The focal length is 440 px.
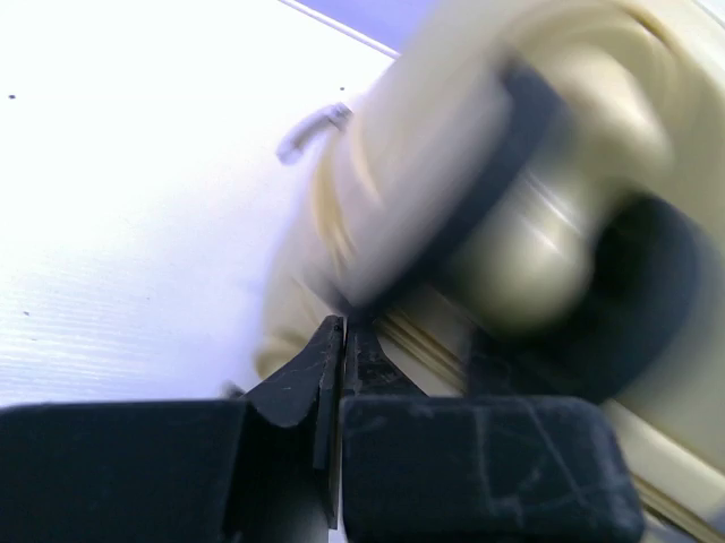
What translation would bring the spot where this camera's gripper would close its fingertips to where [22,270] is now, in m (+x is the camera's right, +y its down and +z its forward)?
(-0.177, -0.016, 0.086)

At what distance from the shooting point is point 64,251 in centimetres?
25.2

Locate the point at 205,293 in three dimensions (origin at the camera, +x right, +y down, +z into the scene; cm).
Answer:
(-10.0, 1.4, 28.0)

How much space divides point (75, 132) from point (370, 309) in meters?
0.276

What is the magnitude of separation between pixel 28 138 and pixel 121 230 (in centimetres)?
8.4

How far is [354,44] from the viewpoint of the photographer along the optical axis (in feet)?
1.879

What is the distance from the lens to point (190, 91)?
14.79 inches

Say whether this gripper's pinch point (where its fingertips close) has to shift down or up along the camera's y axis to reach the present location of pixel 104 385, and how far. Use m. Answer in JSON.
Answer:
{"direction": "down", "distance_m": 0.042}

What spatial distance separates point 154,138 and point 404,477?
14.02 inches

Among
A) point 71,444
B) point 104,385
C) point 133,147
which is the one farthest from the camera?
point 133,147

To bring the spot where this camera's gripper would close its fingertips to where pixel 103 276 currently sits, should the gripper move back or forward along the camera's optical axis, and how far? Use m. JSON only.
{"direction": "forward", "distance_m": 0.106}

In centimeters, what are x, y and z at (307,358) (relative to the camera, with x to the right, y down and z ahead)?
(-1.3, 2.0, 10.5)

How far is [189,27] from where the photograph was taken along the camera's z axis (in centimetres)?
42.4

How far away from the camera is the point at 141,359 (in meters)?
0.241

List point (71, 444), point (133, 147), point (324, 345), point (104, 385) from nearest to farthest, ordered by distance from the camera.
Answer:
1. point (71, 444)
2. point (324, 345)
3. point (104, 385)
4. point (133, 147)

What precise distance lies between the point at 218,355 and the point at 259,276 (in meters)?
0.067

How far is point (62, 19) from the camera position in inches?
13.79

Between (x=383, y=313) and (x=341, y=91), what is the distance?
416mm

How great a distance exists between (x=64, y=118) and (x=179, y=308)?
0.524ft

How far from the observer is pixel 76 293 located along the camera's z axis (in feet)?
0.798

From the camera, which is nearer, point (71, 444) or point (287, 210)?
point (71, 444)

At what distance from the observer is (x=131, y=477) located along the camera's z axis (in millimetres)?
30

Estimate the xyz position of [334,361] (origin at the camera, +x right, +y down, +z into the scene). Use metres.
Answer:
(-0.007, 0.021, 0.105)

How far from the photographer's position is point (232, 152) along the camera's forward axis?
361 millimetres

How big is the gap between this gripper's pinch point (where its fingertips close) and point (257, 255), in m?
0.184

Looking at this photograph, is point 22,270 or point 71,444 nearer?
point 71,444

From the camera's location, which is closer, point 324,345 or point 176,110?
point 324,345
